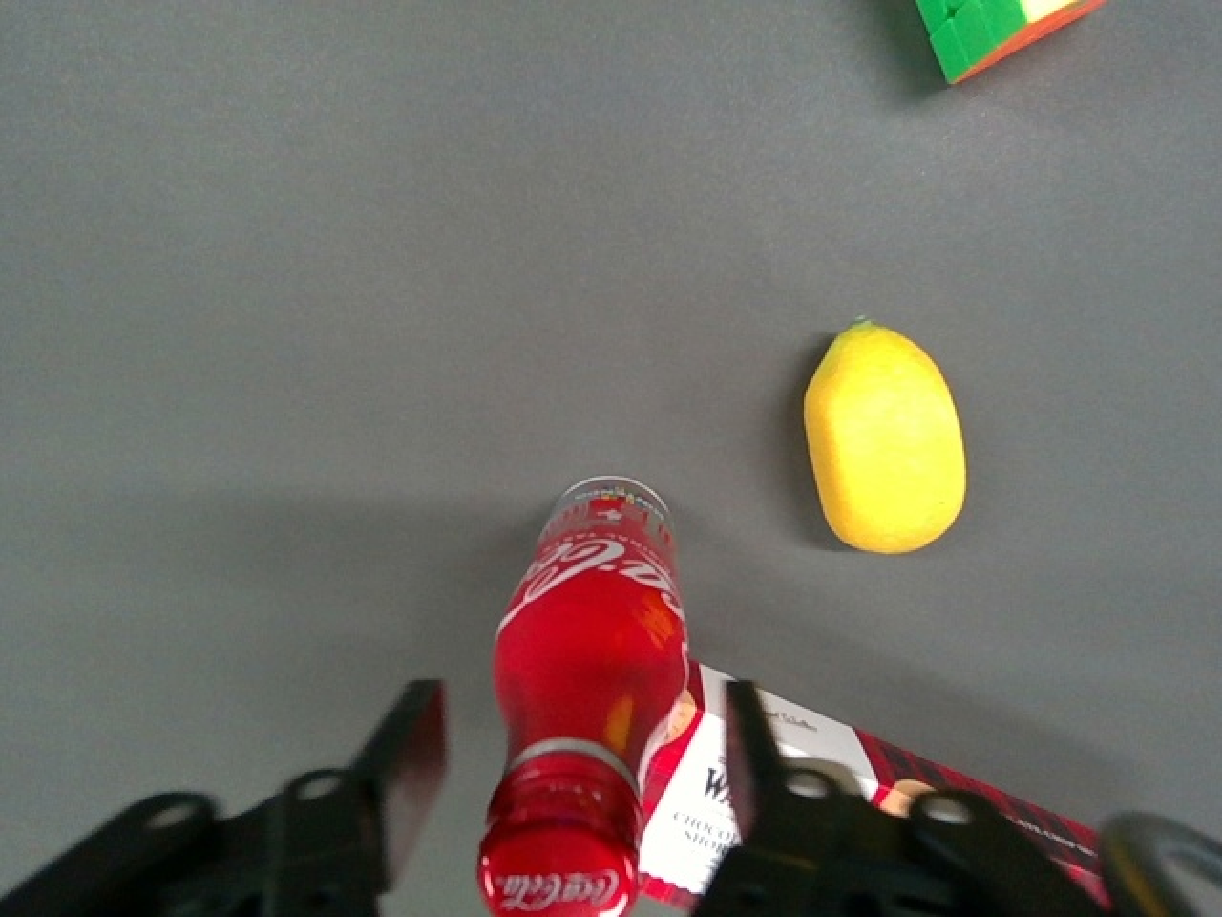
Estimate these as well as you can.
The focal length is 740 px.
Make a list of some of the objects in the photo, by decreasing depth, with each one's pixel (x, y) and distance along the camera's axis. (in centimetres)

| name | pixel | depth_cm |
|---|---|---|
| red snack box | [692, 824] | 28.1 |
| yellow lemon | [884, 432] | 24.5 |

